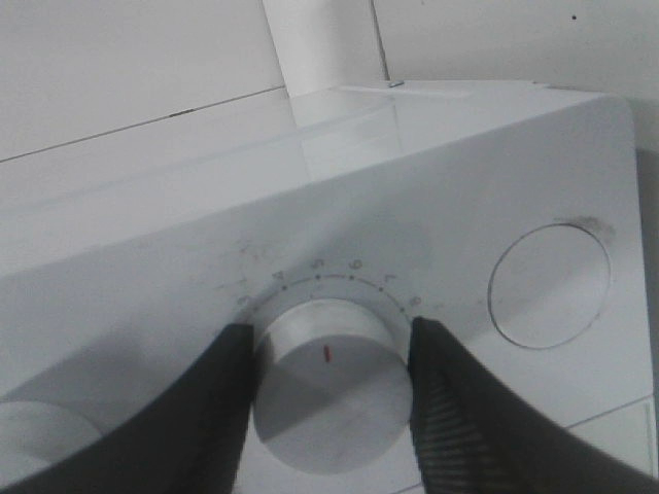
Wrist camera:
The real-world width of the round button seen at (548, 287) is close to 3.5 cm.
